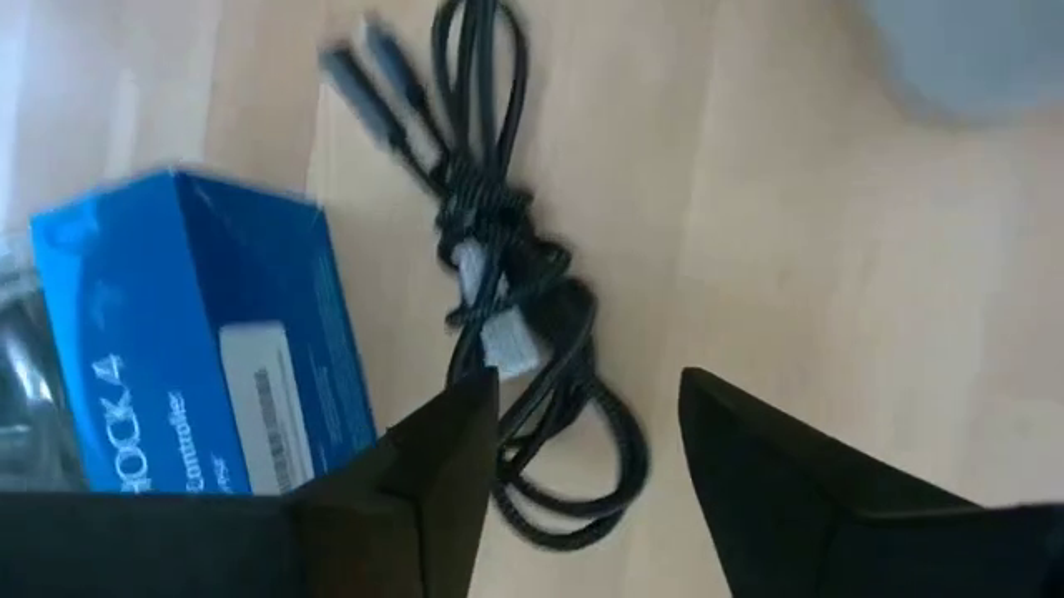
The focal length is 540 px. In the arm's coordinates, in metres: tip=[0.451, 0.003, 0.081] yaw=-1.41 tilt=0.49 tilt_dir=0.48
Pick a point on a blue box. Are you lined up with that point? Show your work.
Blue box: at (197, 348)
Going straight down, the gripper lands at: (601, 386)
Error right in the picture ≈ -0.099 m
Error up in the picture ≈ 0.011 m
Picture right, in the arm's axes = (cos(yaw), sin(yaw)) = (cos(-1.41), sin(-1.41)) = (0.160, -0.987)
Picture up, in the arm's axes = (-sin(yaw), cos(yaw)) = (0.987, 0.160)
Move = error right × picture right + error up × picture up = -0.099 × (0.160, -0.987) + 0.011 × (0.987, 0.160) = (-0.005, 0.099) m
Target = tip + move = (0.451, 0.003) + (-0.005, 0.099) = (0.446, 0.102) m
Length of the move = √((-0.005)² + 0.099²) = 0.099 m
Lined up (within 0.02 m)? 0.099 ≥ 0.02, so no
